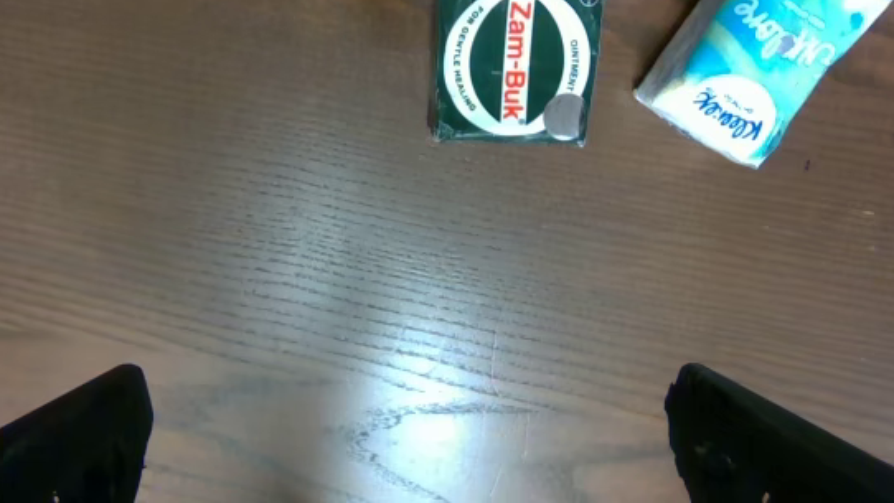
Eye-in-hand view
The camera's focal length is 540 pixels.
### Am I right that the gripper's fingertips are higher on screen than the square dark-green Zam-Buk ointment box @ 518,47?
No.

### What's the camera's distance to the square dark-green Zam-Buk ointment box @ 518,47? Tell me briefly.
0.201 m, roughly.

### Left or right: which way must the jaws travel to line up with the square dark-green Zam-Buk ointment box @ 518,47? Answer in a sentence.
It's right for the square dark-green Zam-Buk ointment box @ 518,47.

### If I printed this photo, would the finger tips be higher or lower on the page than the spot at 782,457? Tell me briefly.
The finger tips are higher in the photo.

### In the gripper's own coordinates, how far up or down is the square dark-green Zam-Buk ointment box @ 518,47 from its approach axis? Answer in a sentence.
Offset is 0.038 m up.

